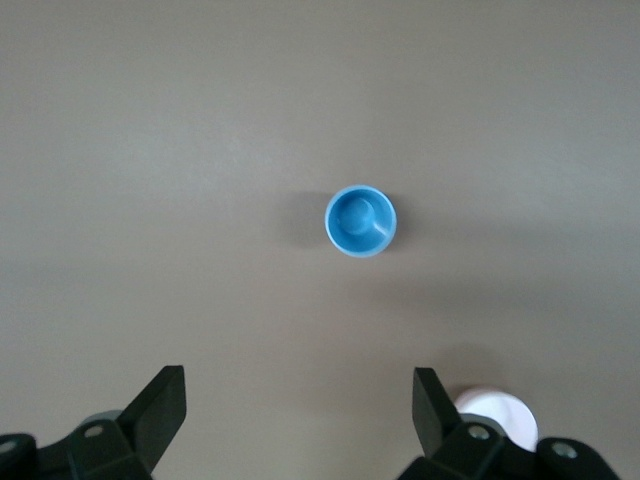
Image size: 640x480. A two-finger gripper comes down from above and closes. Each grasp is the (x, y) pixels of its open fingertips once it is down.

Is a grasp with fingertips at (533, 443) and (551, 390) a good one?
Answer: No

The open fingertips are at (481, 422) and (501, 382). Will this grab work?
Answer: Yes

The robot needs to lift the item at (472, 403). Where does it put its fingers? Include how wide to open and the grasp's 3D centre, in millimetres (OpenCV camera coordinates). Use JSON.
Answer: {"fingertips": [[482, 428], [501, 376]], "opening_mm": 90, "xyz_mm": [259, 243, 590]}

